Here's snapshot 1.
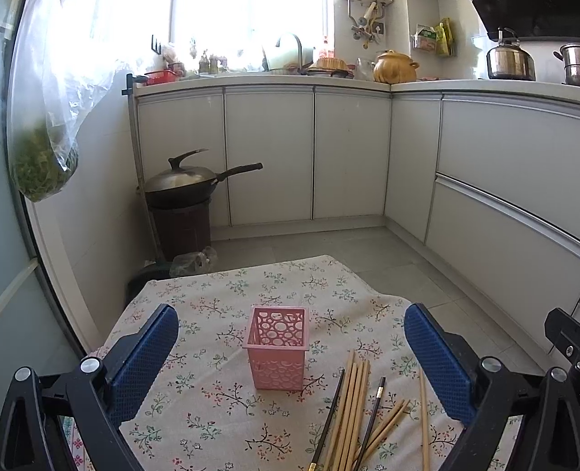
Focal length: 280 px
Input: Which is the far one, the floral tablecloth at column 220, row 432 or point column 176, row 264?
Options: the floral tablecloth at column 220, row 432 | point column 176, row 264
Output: point column 176, row 264
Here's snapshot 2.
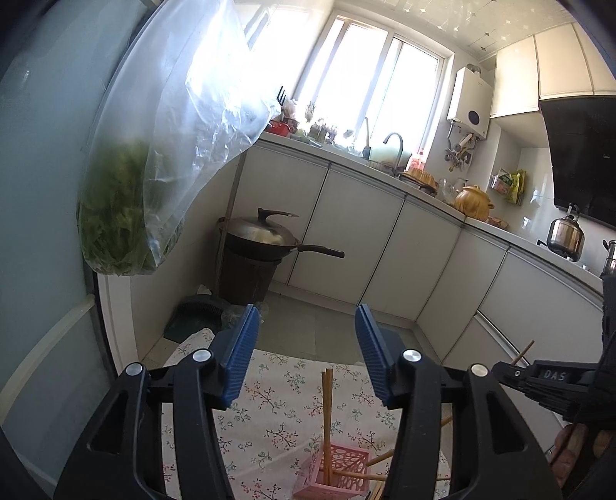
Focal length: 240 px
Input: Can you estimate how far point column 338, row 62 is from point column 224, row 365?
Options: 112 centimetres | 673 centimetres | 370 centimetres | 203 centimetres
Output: 203 centimetres
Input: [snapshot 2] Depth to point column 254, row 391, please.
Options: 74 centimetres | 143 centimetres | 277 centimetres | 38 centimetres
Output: 38 centimetres
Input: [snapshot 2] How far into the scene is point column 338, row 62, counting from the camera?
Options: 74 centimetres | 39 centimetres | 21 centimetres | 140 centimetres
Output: 140 centimetres
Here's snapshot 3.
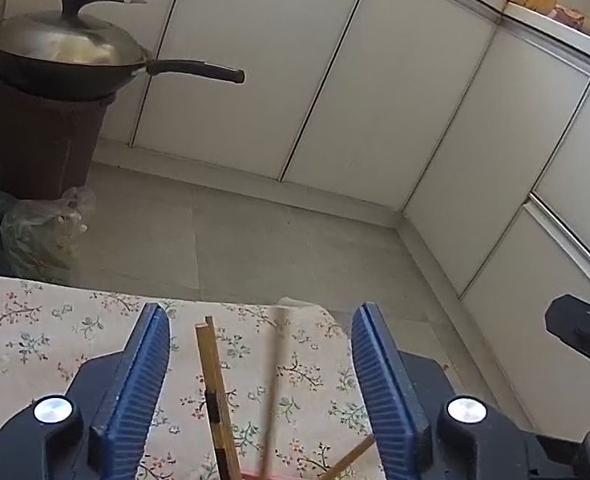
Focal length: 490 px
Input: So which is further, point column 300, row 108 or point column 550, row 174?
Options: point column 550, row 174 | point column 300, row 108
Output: point column 300, row 108
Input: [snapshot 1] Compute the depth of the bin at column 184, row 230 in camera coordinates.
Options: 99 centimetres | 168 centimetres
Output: 99 centimetres
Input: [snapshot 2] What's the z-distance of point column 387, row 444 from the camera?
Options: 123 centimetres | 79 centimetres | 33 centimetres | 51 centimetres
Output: 33 centimetres
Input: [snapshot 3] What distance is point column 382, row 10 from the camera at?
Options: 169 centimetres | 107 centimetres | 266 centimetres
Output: 107 centimetres
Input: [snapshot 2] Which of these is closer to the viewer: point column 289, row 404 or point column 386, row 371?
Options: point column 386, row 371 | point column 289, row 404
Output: point column 386, row 371
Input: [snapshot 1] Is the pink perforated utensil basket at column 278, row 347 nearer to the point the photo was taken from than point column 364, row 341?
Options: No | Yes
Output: Yes
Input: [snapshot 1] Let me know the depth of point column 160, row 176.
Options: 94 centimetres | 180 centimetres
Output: 94 centimetres
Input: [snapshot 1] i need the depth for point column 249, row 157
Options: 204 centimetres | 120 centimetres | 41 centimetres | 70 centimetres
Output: 120 centimetres
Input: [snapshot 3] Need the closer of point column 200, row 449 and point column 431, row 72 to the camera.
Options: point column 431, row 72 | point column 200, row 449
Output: point column 200, row 449
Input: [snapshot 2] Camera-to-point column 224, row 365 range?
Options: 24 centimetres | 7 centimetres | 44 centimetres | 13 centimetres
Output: 7 centimetres
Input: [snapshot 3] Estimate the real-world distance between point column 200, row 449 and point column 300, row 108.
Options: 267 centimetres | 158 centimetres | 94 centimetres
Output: 94 centimetres
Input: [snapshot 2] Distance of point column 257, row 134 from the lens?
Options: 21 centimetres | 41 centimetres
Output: 21 centimetres
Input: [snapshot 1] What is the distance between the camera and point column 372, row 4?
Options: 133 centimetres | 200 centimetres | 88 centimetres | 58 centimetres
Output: 133 centimetres
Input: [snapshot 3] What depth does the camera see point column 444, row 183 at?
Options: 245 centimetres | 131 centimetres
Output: 131 centimetres
